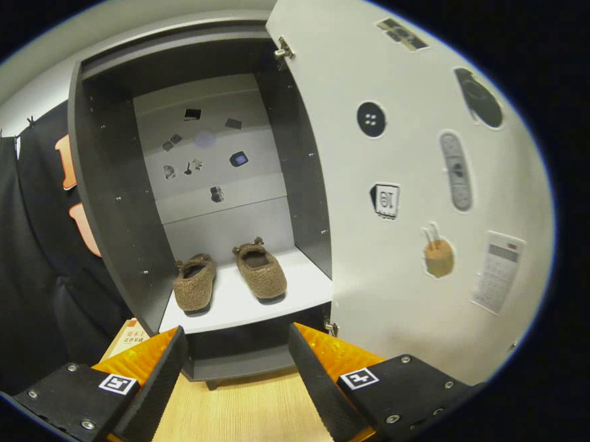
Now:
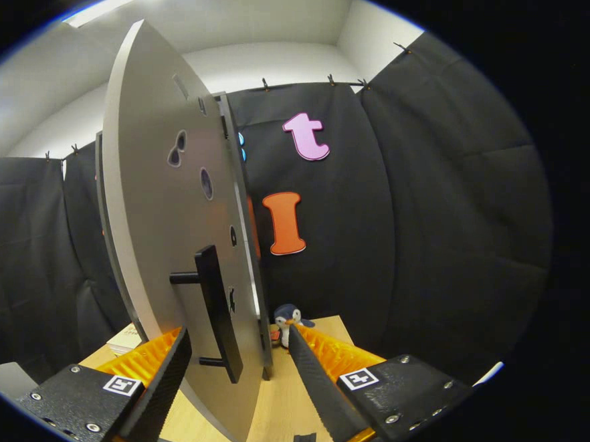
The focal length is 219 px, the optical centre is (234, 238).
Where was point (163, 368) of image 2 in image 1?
on the gripper
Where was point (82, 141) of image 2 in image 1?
[39, 112]
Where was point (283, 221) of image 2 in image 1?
hidden
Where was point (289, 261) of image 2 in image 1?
hidden
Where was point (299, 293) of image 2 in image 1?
hidden
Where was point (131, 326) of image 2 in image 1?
[131, 329]
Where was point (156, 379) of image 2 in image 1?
on the gripper
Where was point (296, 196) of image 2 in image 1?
hidden
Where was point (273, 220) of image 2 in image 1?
hidden
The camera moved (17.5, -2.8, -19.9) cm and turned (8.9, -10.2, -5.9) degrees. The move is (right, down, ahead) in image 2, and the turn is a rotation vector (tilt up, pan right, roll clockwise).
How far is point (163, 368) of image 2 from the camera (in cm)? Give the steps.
Same point in image 1: it moves with the camera, so can't triangulate
Depth by eye ≈ 9.1 cm
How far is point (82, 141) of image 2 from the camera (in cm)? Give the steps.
Same point in image 1: (39, 112)
Lens distortion: too large to triangulate
Depth by eye ≈ 103.7 cm
